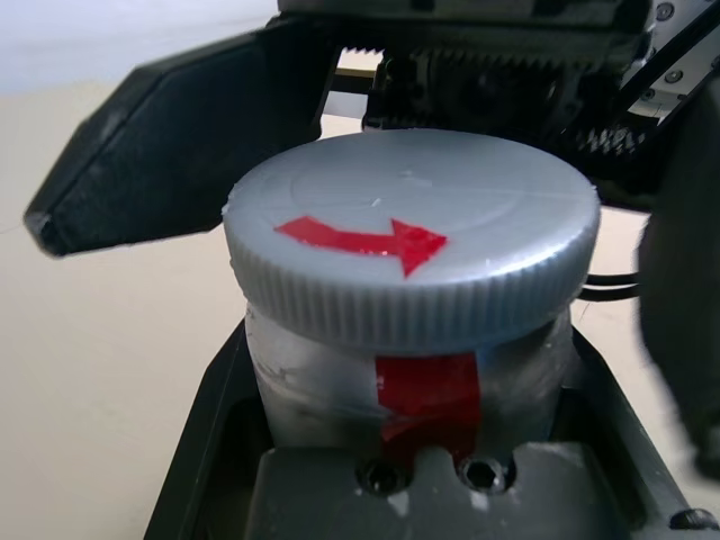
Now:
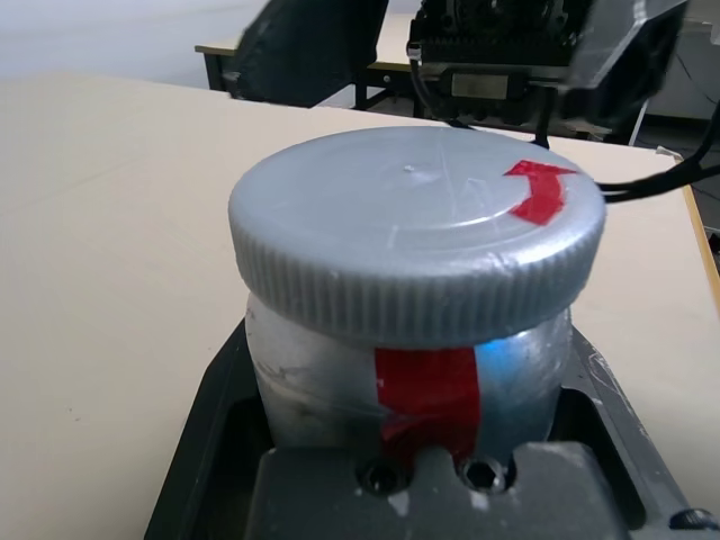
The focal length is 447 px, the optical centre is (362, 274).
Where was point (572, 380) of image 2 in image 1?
on the gripper
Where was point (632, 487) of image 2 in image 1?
on the gripper
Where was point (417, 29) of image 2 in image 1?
moved
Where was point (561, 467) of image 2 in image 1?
on the gripper
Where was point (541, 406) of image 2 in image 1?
on the gripper
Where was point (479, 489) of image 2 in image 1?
on the gripper
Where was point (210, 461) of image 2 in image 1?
on the gripper
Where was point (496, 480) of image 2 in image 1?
on the gripper
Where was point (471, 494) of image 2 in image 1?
on the gripper
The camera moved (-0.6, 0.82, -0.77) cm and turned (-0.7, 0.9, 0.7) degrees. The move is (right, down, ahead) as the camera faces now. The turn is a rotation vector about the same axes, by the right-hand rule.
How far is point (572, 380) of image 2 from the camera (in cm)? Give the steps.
Same point in image 1: it moves with the camera, so can't triangulate
Estimated depth ≈ 8.3 cm
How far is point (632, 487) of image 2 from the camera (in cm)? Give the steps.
Same point in image 1: it moves with the camera, so can't triangulate
Estimated depth ≈ 6.6 cm
